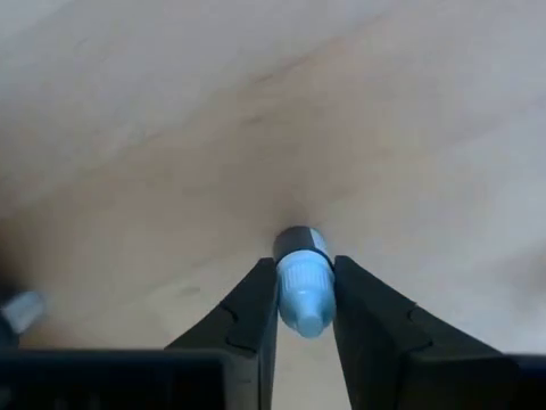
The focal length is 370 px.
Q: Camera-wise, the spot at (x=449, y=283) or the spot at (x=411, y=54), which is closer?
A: The spot at (x=411, y=54).
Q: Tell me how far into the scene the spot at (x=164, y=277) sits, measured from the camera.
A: 13.4 cm.
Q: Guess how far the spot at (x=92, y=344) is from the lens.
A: 13.7 cm.
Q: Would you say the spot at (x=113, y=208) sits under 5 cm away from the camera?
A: No.
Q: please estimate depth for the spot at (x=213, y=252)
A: 13.3 cm.
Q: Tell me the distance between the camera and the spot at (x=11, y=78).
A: 11.2 cm.
